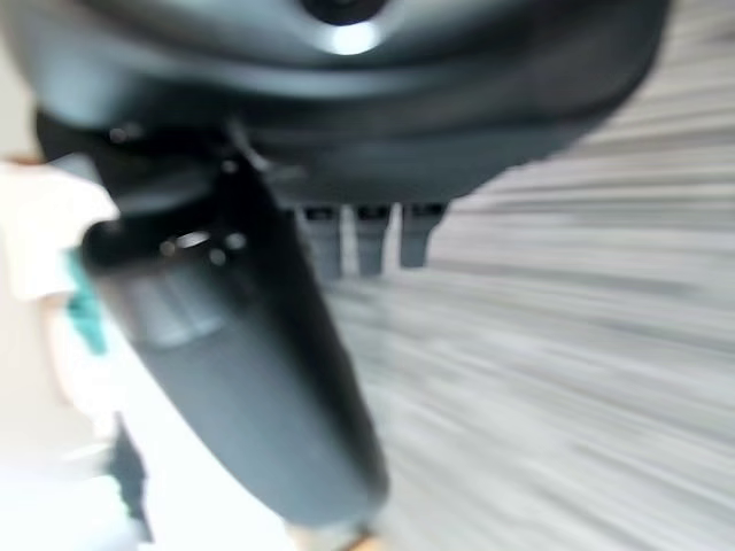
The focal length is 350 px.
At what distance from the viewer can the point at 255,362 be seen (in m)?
0.065

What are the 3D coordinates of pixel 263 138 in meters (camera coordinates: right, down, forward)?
(-0.018, -0.026, 0.060)

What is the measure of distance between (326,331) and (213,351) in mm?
22

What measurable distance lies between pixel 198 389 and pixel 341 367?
0.028 metres

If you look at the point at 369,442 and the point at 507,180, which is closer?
the point at 369,442

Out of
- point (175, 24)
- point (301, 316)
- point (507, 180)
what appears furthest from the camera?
point (507, 180)

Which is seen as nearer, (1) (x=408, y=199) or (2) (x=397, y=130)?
(2) (x=397, y=130)

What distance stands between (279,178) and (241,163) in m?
0.014

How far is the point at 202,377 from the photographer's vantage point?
0.065 meters

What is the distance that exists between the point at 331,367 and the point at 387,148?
0.044 m

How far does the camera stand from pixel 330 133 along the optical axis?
0.058 meters

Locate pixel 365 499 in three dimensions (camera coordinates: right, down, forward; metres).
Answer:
(0.000, 0.048, 0.079)

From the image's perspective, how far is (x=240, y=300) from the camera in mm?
61

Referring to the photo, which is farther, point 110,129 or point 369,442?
point 369,442

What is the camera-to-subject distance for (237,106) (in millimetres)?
53

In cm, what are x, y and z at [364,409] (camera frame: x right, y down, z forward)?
(0.0, 2.9, 8.2)

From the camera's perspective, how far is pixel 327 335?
0.238 ft

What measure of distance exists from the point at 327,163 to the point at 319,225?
0.074 meters

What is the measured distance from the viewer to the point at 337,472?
0.075m

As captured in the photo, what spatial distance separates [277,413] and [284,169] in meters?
0.050

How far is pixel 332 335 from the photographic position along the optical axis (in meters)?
0.074

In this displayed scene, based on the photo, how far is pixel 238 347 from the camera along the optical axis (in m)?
0.063

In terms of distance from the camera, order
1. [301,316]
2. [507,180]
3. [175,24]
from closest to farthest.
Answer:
[175,24]
[301,316]
[507,180]
